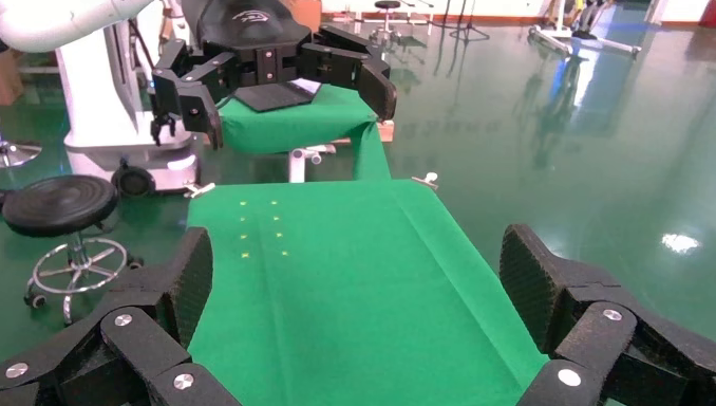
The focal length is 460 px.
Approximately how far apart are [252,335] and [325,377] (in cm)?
12.3

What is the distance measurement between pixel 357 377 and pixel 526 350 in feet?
0.81

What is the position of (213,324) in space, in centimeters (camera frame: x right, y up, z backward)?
(-21.0, -17.6, -65.2)

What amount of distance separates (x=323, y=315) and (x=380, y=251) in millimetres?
192

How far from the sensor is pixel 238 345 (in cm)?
62.6

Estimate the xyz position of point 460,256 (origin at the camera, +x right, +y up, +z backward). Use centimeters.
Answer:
(18.3, -9.6, -83.8)

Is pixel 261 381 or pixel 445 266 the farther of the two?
pixel 445 266

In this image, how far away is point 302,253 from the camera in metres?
0.81

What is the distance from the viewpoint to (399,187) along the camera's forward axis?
103.4 centimetres

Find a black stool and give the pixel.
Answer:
[61,201]

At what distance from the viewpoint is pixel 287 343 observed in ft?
2.09

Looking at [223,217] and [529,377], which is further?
[223,217]

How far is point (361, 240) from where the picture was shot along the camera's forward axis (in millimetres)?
855

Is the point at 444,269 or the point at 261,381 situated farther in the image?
the point at 444,269

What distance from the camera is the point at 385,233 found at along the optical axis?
2.898ft

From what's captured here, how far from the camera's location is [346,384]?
592 millimetres

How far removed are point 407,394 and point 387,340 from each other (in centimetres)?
8.8

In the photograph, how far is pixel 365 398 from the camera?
0.58m
